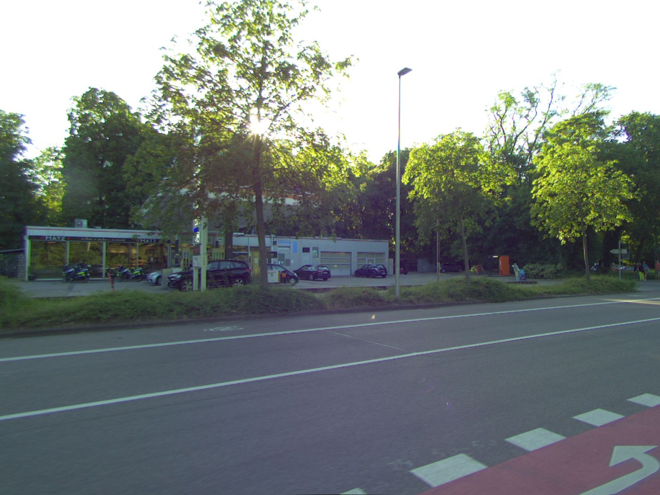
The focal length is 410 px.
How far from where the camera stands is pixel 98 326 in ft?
32.7

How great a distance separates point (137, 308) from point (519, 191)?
3429cm

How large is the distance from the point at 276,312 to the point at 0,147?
46.3 meters

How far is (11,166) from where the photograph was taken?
1677 inches

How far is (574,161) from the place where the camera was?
74.2ft

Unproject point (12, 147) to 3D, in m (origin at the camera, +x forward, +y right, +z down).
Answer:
(44.16, -33.67, -10.25)

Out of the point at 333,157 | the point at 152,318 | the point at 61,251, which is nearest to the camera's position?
the point at 152,318

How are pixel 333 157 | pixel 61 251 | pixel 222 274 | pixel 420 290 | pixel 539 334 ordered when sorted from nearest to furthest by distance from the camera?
pixel 539 334 < pixel 333 157 < pixel 222 274 < pixel 420 290 < pixel 61 251

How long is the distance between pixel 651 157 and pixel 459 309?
35.5 meters

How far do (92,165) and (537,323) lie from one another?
50.6 metres

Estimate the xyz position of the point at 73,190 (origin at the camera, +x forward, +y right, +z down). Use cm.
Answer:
(4540, -2817, -596)

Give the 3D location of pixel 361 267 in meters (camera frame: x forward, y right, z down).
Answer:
(44.55, 3.46, 2.10)

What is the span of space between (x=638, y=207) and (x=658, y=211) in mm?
4917

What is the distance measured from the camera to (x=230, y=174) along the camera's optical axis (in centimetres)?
1311

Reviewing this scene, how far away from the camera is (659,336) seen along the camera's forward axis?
24.7ft

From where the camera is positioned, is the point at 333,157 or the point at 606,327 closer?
the point at 606,327

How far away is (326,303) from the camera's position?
44.0 feet

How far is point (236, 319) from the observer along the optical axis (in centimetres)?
1091

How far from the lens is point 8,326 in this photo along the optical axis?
927 centimetres

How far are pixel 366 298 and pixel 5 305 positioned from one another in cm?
1000

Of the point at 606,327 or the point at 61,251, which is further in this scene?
the point at 61,251

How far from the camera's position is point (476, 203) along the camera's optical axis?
53.3ft
